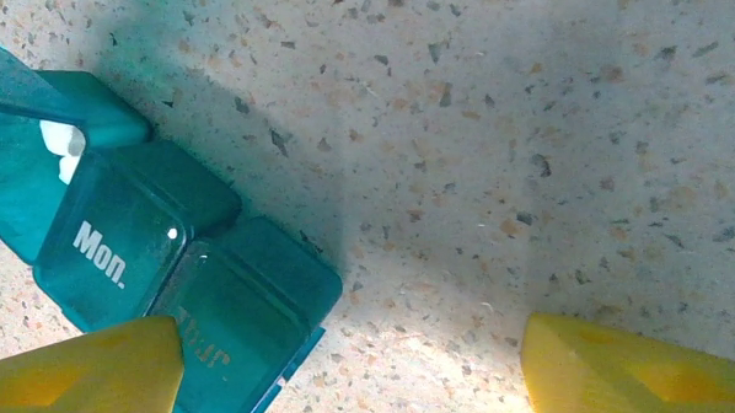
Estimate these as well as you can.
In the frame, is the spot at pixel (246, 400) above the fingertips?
no
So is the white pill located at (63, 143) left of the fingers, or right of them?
left
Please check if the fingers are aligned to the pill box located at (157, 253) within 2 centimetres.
no
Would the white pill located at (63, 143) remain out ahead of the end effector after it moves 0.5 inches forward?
yes
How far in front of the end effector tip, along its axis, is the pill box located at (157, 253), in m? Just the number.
0.007
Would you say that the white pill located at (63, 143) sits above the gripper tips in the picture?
yes
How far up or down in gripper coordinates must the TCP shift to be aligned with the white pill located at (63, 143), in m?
up: 0.027
